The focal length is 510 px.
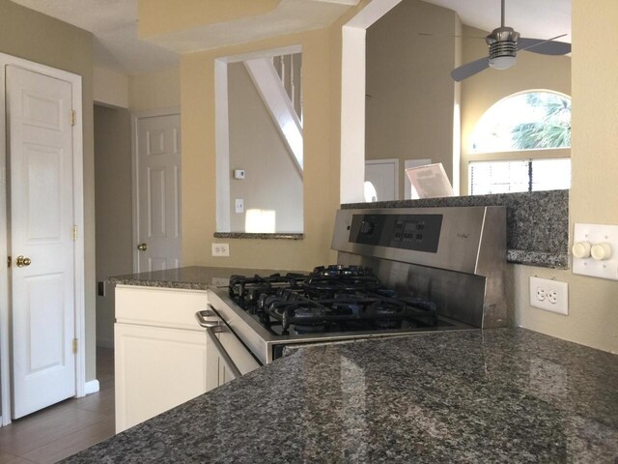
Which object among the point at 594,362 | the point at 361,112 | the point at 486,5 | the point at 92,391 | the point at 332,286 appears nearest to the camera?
the point at 594,362

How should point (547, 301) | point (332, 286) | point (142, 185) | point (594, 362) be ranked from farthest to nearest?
point (142, 185), point (332, 286), point (547, 301), point (594, 362)

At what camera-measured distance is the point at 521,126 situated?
20.9 feet

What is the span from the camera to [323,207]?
7.90ft

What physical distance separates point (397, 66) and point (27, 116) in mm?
4602

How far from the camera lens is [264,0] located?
2215 millimetres

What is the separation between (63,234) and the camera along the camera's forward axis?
338 centimetres

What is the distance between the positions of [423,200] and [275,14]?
115 cm

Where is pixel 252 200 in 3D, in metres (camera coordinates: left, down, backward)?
(0.42, -0.24, -3.86)

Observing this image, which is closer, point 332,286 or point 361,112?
point 332,286

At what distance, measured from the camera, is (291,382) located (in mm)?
792

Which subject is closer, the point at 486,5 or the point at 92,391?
the point at 92,391

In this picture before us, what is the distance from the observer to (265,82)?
3977 mm

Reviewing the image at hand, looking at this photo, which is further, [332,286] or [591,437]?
[332,286]

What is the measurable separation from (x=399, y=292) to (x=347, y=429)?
3.55ft

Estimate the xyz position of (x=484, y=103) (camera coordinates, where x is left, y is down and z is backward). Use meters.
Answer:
(-2.20, -1.61, -6.46)

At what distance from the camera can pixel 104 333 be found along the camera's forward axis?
4762 millimetres

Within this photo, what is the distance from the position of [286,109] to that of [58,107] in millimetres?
1697

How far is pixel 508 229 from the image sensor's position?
4.13 feet

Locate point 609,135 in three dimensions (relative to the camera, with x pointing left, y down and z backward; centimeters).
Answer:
(-58, -18, -98)

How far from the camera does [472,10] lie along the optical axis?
595 centimetres

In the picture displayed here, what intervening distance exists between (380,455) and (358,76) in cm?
199

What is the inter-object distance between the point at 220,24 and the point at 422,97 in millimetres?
4383
